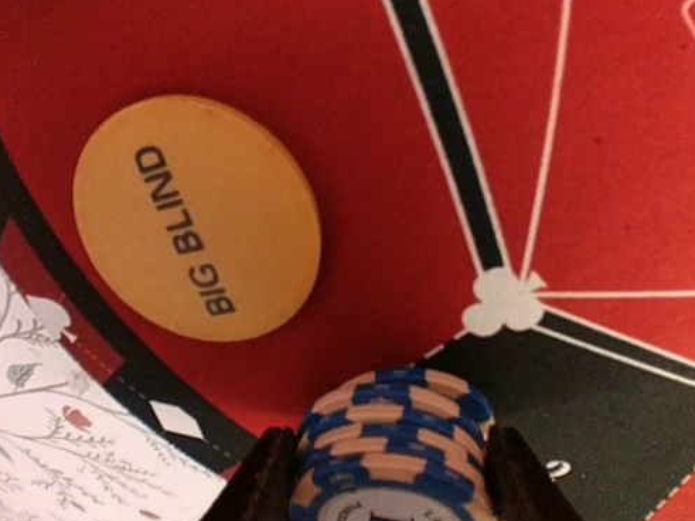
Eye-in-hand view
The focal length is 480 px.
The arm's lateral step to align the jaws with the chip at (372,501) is 0.3 cm left.
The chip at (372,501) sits 7.0 cm from the camera.
